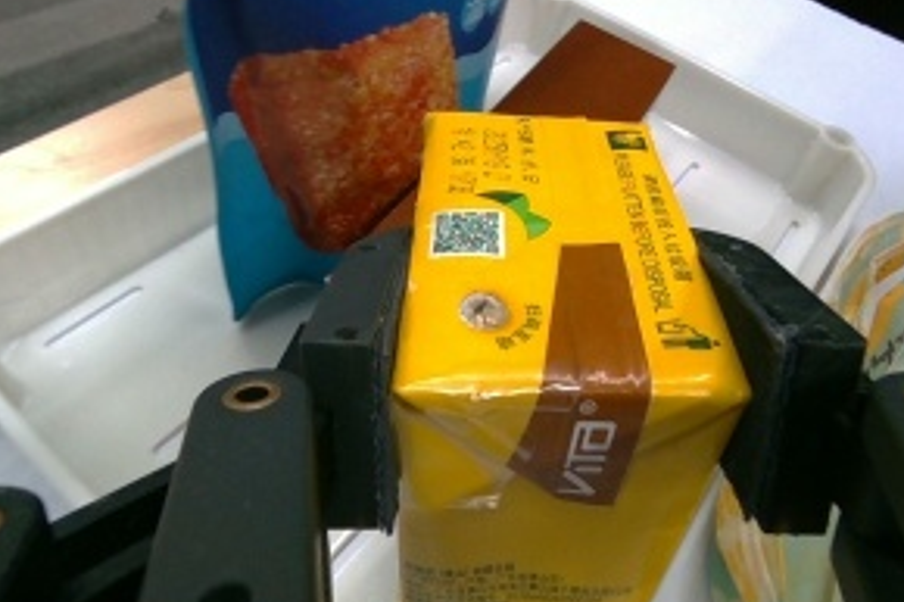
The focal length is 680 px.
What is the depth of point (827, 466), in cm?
7.8
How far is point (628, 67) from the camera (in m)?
0.280
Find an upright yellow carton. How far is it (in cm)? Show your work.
Position in the image: (559, 369)
Edge pixels: (394, 380), (746, 380)
Apparent span = 746 - 394 = 352 px
Real span ≈ 4.2 cm
Distance from the camera = focal length * real span / apparent span = 680 * 4.2 / 352 = 8.1 cm
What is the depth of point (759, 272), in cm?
8.9
